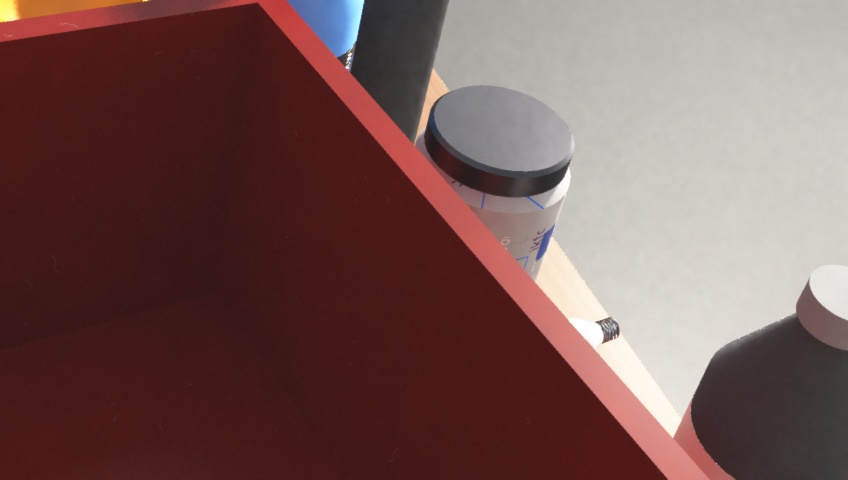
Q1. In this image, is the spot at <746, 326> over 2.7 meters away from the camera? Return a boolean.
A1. False

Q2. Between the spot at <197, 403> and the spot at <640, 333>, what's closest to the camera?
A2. spot at <197, 403>

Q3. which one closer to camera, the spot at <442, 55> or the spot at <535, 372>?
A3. spot at <535, 372>

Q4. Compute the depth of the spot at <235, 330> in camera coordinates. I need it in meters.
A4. 0.66

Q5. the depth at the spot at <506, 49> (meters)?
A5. 2.46

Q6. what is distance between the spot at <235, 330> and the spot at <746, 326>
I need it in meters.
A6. 1.47

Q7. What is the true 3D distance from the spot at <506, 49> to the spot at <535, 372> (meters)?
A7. 2.04

